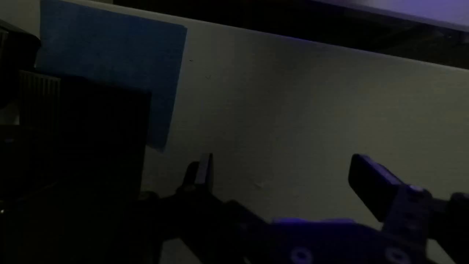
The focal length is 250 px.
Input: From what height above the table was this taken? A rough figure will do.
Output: 39 cm.
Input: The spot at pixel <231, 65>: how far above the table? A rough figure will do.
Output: 0 cm.
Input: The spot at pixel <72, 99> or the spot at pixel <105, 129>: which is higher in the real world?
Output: The spot at pixel <72, 99>.
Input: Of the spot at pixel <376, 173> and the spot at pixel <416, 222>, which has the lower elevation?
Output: The spot at pixel <376, 173>.
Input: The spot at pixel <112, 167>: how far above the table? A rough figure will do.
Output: 3 cm.
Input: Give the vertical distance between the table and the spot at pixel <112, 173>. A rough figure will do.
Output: 3 cm.
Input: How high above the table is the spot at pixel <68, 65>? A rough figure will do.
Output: 0 cm.
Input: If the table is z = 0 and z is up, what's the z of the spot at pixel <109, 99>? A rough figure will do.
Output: 3 cm.
